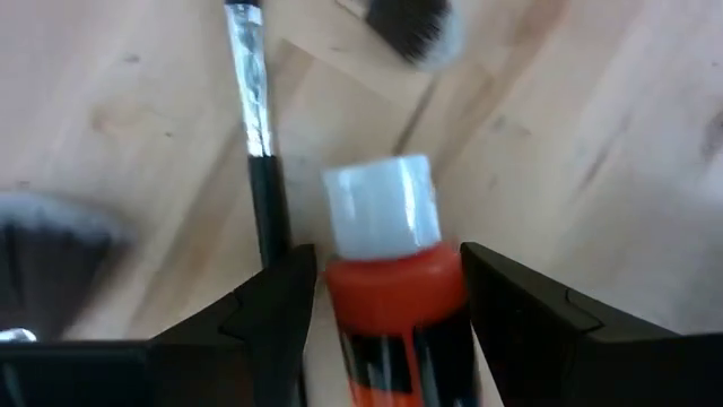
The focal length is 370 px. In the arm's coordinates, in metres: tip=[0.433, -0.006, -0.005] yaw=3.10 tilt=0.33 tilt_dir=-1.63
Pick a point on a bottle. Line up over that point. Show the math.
Bottle: pixel (395, 282)
Going straight down, the gripper lands at: (395, 263)
Gap right in the picture ≈ -0.003 m
Gap up in the picture ≈ 0.002 m
Picture right, in the arm's axes = (cos(yaw), sin(yaw)) = (cos(3.10), sin(3.10)) = (-0.999, 0.042)
Picture up, in the arm's axes = (-sin(yaw), cos(yaw)) = (-0.042, -0.999)
Move = gap right × picture right + gap up × picture up = -0.003 × (-0.999, 0.042) + 0.002 × (-0.042, -0.999) = (0.003, -0.002) m
Target = tip + move = (0.433, -0.006) + (0.003, -0.002) = (0.436, -0.008) m
Length of the move = √(0.003² + (-0.002)²) = 0.004 m
Already lined up (within 0.02 m)? 0.004 < 0.02, so yes
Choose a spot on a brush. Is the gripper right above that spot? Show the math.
Brush: pixel (63, 239)
Going straight down, the gripper lands at: (395, 263)
Gap right in the picture ≈ -0.087 m
Gap up in the picture ≈ 0.009 m
Picture right, in the arm's axes = (cos(yaw), sin(yaw)) = (cos(3.10), sin(3.10)) = (-0.999, 0.042)
Picture up, in the arm's axes = (-sin(yaw), cos(yaw)) = (-0.042, -0.999)
Move = gap right × picture right + gap up × picture up = -0.087 × (-0.999, 0.042) + 0.009 × (-0.042, -0.999) = (0.087, -0.013) m
Target = tip + move = (0.433, -0.006) + (0.087, -0.013) = (0.520, -0.019) m
Length of the move = √(0.087² + (-0.013)²) = 0.088 m
Lined up (within 0.02 m)? 0.088 ≥ 0.02, so no
